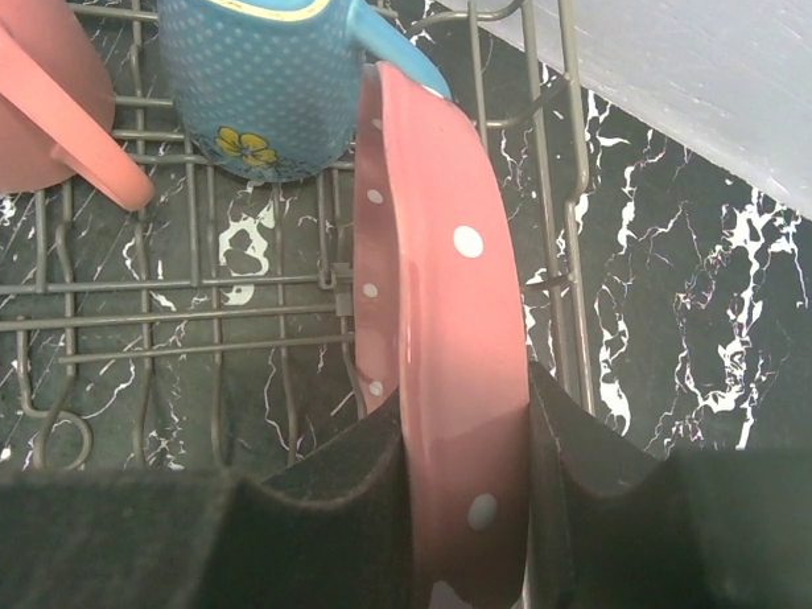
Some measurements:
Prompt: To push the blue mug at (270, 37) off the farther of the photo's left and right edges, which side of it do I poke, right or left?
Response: Left

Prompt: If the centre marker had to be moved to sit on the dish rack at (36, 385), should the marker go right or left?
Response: Left

